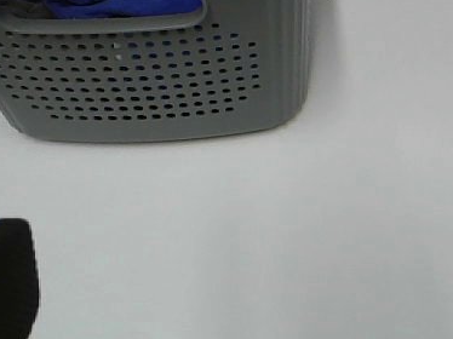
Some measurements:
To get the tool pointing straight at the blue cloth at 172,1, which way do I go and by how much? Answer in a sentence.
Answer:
Aiming the tool tip at the blue cloth at 172,1 without moving forward requires 59 millimeters left and 1 millimeter up.
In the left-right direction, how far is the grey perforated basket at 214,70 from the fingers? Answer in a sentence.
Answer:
Relative to the jaws, the side-to-side position of the grey perforated basket is 37 millimeters left.
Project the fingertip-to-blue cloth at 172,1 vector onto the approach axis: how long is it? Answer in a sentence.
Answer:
The axial distance from the jaws to the blue cloth at 172,1 is 257 millimeters.
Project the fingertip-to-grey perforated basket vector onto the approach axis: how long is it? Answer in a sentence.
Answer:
The axial distance from the jaws to the grey perforated basket is 276 millimeters.
